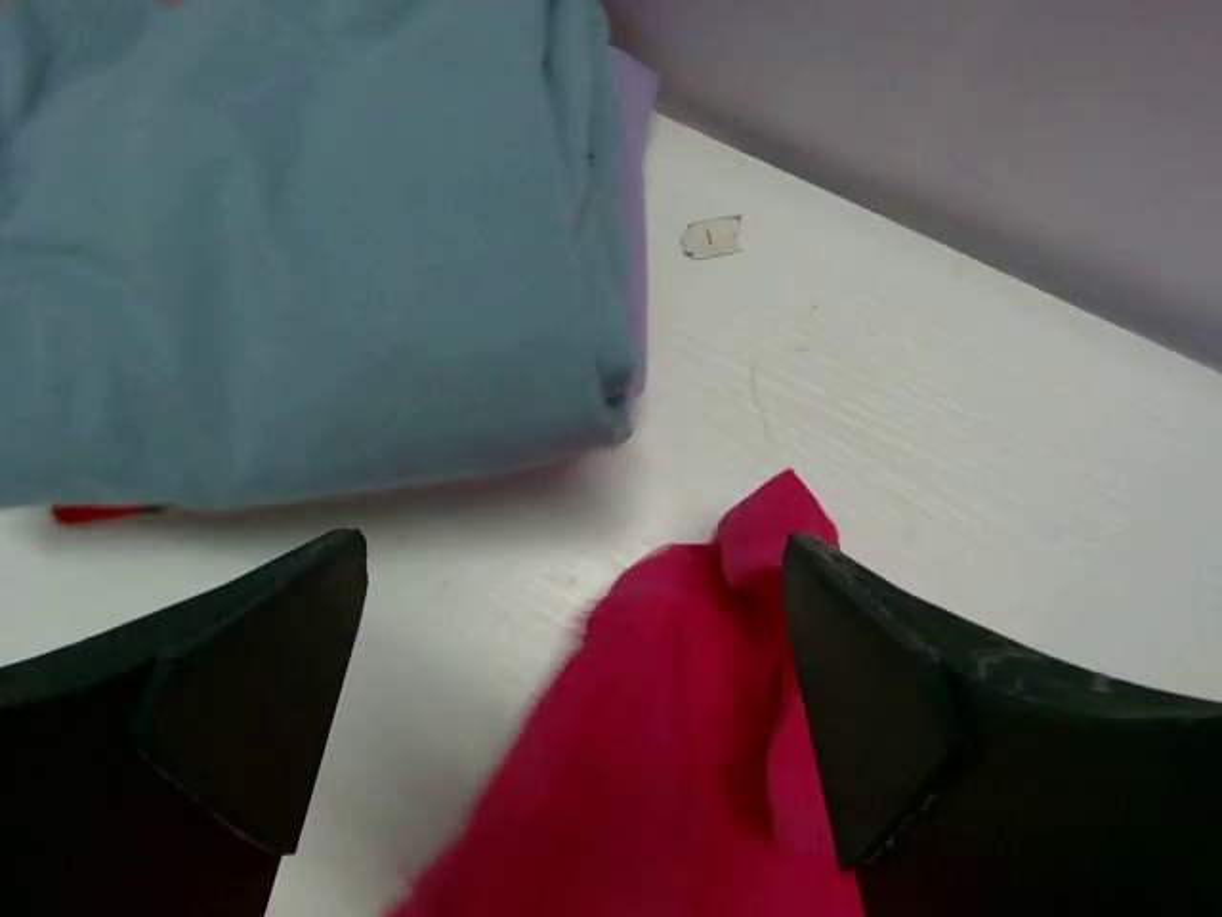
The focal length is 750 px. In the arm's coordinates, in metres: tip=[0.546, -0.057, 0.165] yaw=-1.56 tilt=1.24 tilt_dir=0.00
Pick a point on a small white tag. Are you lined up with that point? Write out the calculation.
Small white tag: pixel (711, 234)
Where the gripper would land if it went straight down: (575, 645)
Offset right in the picture ≈ 0.061 m
Offset up in the picture ≈ 0.187 m
Picture right, in the arm's axes = (cos(yaw), sin(yaw)) = (cos(-1.56), sin(-1.56)) = (0.011, -1.000)
Picture up, in the arm's axes = (-sin(yaw), cos(yaw)) = (1.000, 0.011)
Move = offset right · picture right + offset up · picture up = 0.061 · (0.011, -1.000) + 0.187 · (1.000, 0.011) = (0.188, -0.059) m
New position = tip + move = (0.546, -0.057) + (0.188, -0.059) = (0.734, -0.116) m
Length of the move = √(0.188² + (-0.059)²) = 0.197 m
Lined up (within 0.02 m)? 0.197 ≥ 0.02, so no
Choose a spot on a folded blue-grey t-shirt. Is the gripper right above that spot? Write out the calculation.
Folded blue-grey t-shirt: pixel (289, 251)
Where the gripper would land if it went straight down: (575, 645)
Offset right in the picture ≈ -0.087 m
Offset up in the picture ≈ 0.102 m
Picture right, in the arm's axes = (cos(yaw), sin(yaw)) = (cos(-1.56), sin(-1.56)) = (0.011, -1.000)
Picture up, in the arm's axes = (-sin(yaw), cos(yaw)) = (1.000, 0.011)
Move = offset right · picture right + offset up · picture up = -0.087 · (0.011, -1.000) + 0.102 · (1.000, 0.011) = (0.101, 0.088) m
New position = tip + move = (0.546, -0.057) + (0.101, 0.088) = (0.647, 0.031) m
Length of the move = √(0.101² + 0.088²) = 0.134 m
Lined up (within 0.02 m)? 0.134 ≥ 0.02, so no
